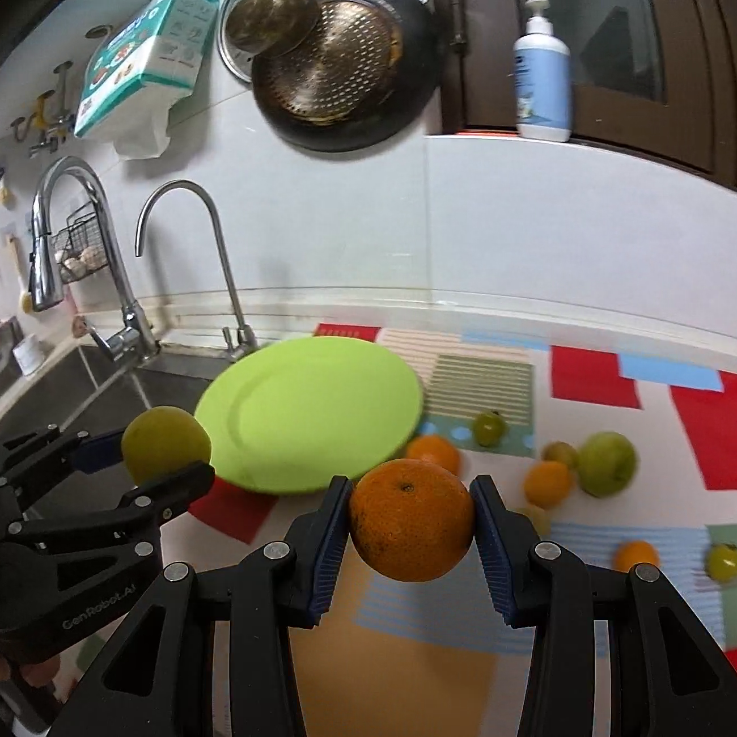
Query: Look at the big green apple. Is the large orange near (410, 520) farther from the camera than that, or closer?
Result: closer
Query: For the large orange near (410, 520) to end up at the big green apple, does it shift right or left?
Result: right
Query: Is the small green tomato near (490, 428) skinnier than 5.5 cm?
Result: yes
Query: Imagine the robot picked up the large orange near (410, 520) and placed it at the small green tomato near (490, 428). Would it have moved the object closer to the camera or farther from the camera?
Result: farther
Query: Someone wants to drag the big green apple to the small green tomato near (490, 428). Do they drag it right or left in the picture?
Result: left
